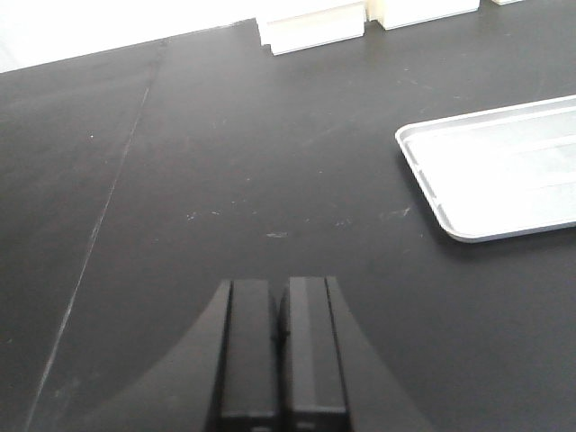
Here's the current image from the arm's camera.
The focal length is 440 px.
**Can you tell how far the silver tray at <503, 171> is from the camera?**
I'd say 33.2 centimetres.

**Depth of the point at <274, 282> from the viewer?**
It's 29.5 centimetres away.

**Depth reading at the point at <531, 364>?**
Roughly 22.0 centimetres from the viewpoint.

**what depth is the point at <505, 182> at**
Looks like 32.2 centimetres.

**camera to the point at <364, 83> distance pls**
Its depth is about 49.9 centimetres.

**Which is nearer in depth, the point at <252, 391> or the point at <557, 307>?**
The closer one is the point at <252, 391>.

